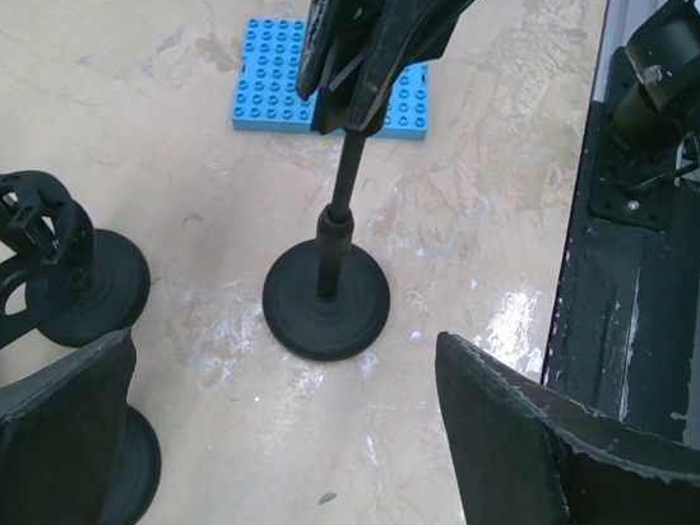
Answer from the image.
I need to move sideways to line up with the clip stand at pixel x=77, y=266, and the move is 12.1 centimetres to the left.
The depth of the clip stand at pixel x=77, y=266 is 29.8 centimetres.
